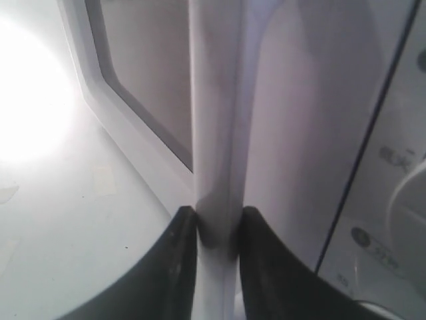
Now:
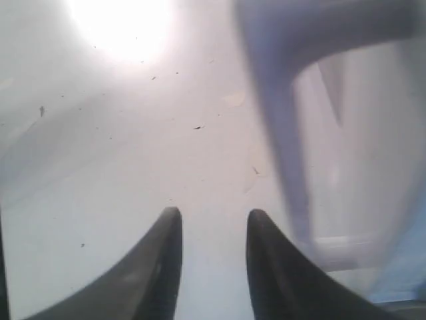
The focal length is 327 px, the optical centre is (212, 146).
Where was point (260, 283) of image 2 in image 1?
on the gripper
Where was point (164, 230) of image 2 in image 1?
on the gripper
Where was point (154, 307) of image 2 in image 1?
on the gripper
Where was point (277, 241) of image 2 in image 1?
on the gripper
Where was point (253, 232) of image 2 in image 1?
on the gripper
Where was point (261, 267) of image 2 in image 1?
on the gripper
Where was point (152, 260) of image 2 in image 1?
on the gripper
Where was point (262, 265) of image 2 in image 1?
on the gripper
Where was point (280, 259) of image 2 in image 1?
on the gripper
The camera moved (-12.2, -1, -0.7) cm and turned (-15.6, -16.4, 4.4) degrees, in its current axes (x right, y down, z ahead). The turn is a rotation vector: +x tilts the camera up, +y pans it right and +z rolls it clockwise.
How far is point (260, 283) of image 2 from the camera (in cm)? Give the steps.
Same point in image 1: it moves with the camera, so can't triangulate
Depth by eye ~ 8.6 cm
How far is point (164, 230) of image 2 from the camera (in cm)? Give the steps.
Same point in image 1: it moves with the camera, so can't triangulate
Depth by eye ~ 9.7 cm
